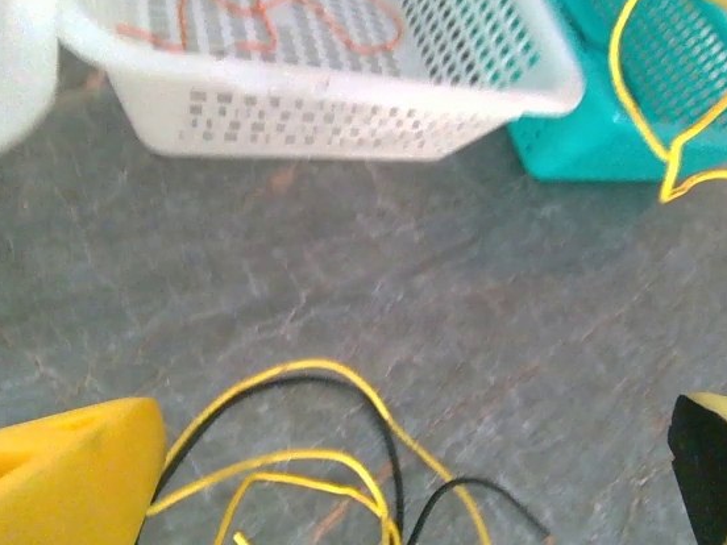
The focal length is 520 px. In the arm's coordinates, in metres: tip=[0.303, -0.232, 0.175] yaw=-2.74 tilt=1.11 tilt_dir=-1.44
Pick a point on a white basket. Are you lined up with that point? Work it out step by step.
White basket: at (482, 58)
Going straight down, the gripper lands at: (237, 506)
Error right in the image ~ 0.102 m
Error up in the image ~ 0.265 m
Image right, in the arm's axes = (cos(yaw), sin(yaw)) = (cos(-2.74), sin(-2.74)) = (-0.920, -0.391)
Image up, in the arm's axes = (-sin(yaw), cos(yaw)) = (0.391, -0.920)
Move = error right * image right + error up * image up = 0.102 * (-0.920, -0.391) + 0.265 * (0.391, -0.920) = (0.010, -0.284) m
New position = tip + move = (0.303, -0.232) + (0.010, -0.284) = (0.313, -0.516) m
Length of the move = sqrt(0.010**2 + (-0.284)**2) = 0.284 m
Lined up (within 0.02 m)? 0.284 >= 0.02, so no
